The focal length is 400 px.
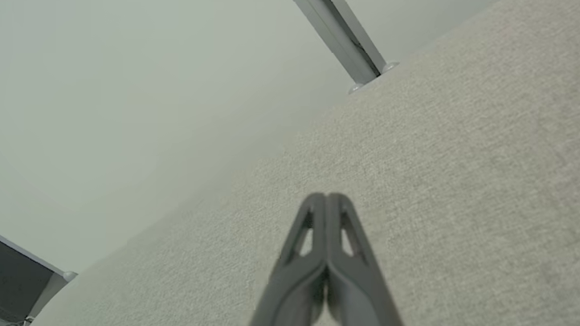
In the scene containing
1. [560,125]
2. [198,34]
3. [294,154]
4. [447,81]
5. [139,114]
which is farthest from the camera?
[139,114]

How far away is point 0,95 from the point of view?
0.789m

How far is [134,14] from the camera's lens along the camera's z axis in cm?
66.7

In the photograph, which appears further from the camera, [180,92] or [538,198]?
[180,92]

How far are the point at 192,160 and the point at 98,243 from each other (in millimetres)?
420

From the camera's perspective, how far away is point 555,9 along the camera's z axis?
26.0 cm

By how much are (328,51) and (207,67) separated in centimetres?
21.3

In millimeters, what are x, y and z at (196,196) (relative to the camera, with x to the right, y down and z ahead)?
(-114, 41, 495)

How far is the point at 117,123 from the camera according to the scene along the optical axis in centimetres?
80.3

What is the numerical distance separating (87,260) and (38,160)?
0.352m

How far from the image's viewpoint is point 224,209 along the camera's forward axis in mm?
390

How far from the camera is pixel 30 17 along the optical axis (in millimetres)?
688

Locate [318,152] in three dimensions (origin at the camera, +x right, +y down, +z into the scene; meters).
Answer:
(0.025, -0.010, 0.342)

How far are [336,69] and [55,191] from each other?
0.704 meters

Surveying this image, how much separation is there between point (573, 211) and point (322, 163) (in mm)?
194

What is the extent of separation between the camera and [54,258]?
1111 millimetres

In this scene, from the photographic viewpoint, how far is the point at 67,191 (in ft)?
3.076

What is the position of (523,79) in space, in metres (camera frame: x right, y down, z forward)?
(0.142, -0.052, 0.228)

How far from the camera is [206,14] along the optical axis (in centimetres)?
65.5

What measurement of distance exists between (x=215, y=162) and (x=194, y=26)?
0.279m

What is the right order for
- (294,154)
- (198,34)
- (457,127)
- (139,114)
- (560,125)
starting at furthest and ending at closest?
(139,114) → (198,34) → (294,154) → (457,127) → (560,125)

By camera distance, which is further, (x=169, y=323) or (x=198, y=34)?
(x=198, y=34)

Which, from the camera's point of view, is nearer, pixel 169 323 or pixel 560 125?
pixel 560 125
